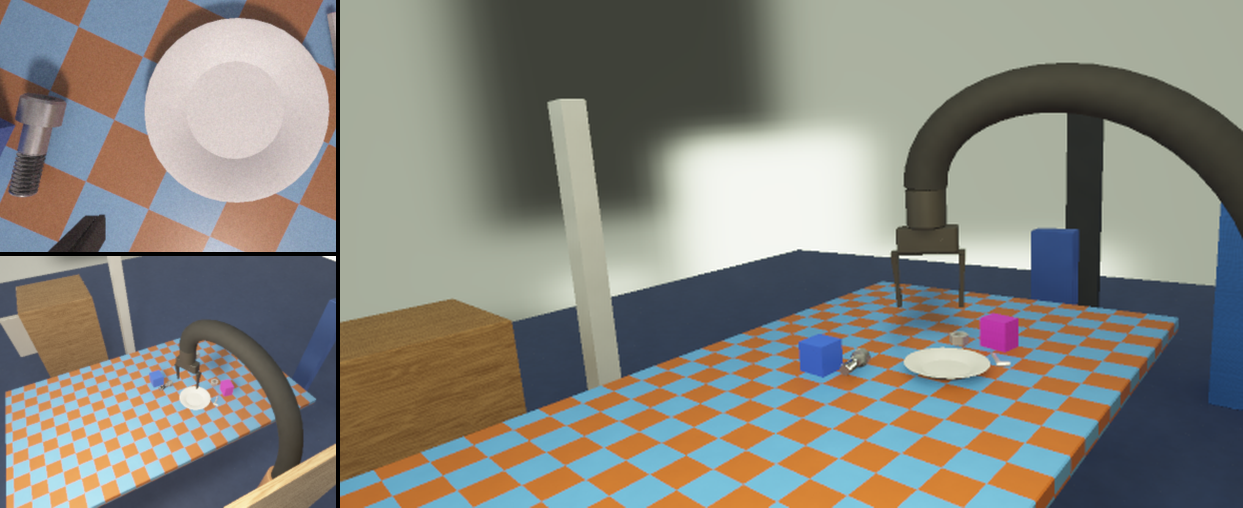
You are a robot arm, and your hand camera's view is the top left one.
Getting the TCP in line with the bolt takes 128 millimetres left and 13 millimetres up.
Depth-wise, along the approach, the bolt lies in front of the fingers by 97 millimetres.
